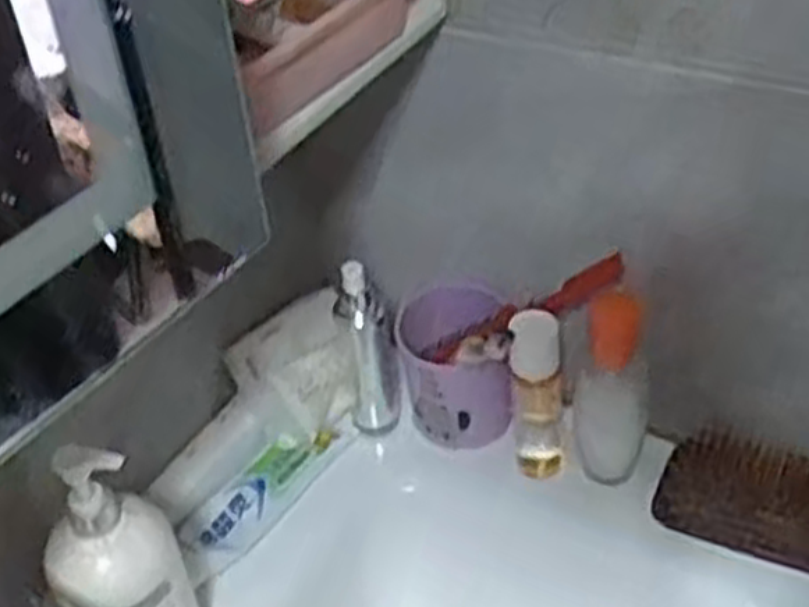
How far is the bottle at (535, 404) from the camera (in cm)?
76.8
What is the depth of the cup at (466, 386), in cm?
81.8
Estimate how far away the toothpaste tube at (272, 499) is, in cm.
80.6
